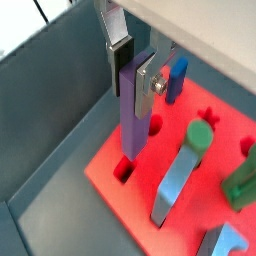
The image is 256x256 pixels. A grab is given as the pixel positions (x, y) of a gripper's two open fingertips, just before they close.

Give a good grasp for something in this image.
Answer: [[156, 171], [189, 204]]

